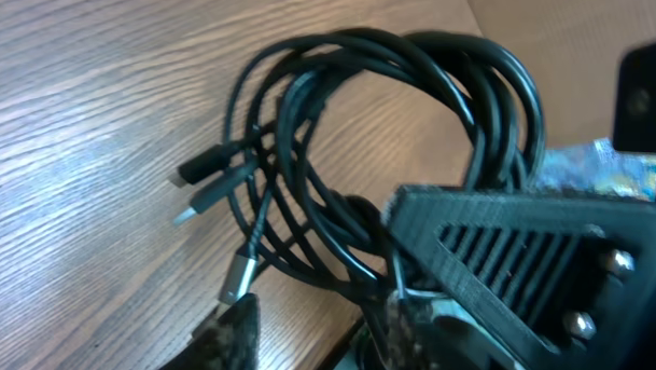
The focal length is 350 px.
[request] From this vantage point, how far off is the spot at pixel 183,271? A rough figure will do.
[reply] 13 inches
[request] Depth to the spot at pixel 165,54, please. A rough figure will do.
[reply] 13 inches
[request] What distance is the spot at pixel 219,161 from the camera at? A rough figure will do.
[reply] 6 inches
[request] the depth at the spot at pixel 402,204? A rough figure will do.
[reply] 4 inches
